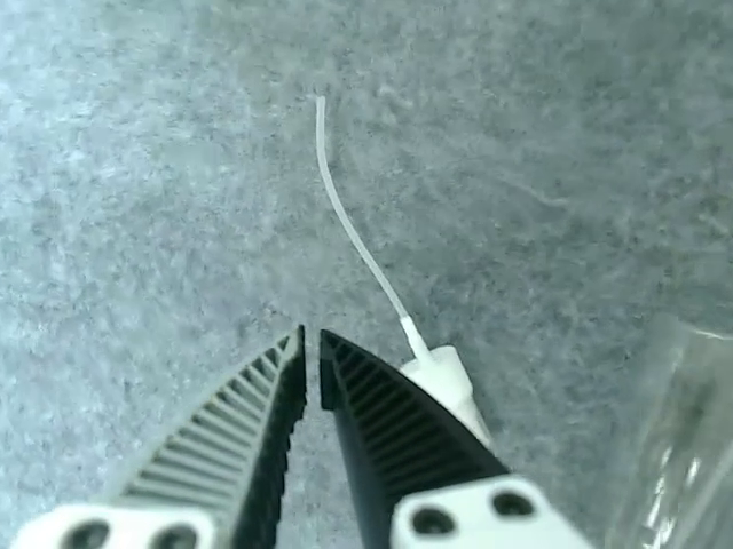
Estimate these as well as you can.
Input: Estimate the true distance between the spot at pixel (236, 224) and the spot at pixel (687, 363). (Unit: inches) Answer in JSON.
Output: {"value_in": 7.0}
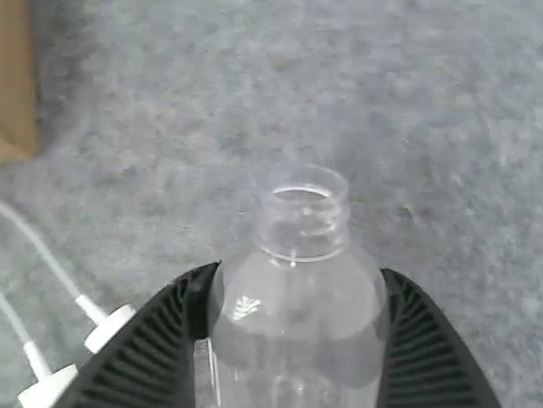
Input: Estimate the true distance between the spot at pixel (435, 373) and the spot at pixel (484, 16). (Unit: inches) Answer in JSON.
Output: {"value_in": 9.4}
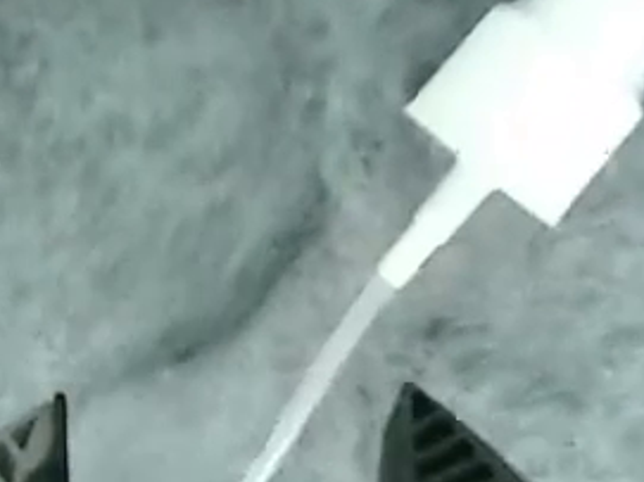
Input: Estimate the true distance between the spot at pixel (136, 409) and the spot at pixel (264, 326). (Unit: inches) Answer in JSON.
Output: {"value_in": 0.9}
